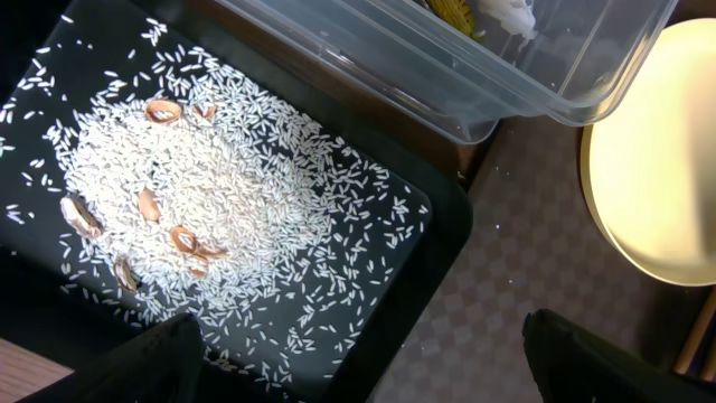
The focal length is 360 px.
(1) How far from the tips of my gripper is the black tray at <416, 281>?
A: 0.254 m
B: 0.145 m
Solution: B
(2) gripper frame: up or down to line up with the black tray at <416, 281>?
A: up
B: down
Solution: B
